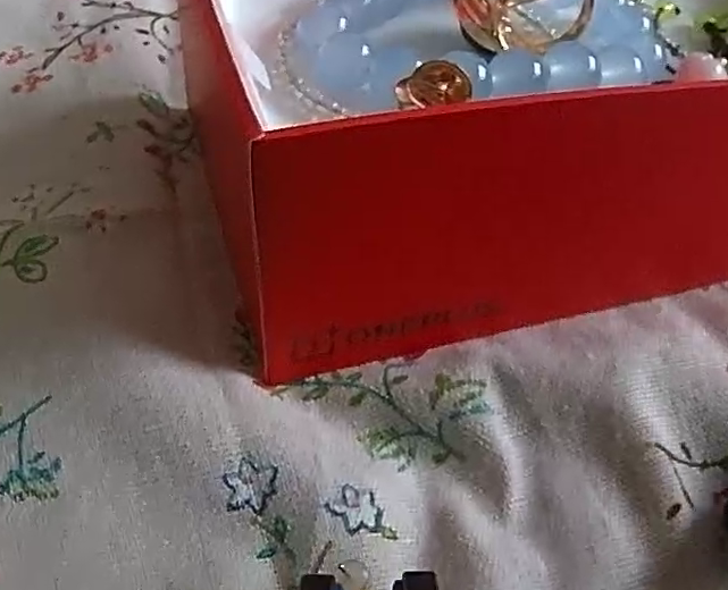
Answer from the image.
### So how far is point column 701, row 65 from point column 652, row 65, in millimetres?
About 11 millimetres

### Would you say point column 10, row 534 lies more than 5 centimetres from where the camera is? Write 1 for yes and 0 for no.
1

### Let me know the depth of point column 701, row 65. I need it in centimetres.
About 16.0 centimetres

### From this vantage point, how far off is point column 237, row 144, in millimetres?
About 127 millimetres

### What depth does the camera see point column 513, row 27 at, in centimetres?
About 16.7 centimetres

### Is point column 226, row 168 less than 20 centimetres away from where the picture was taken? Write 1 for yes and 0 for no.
1

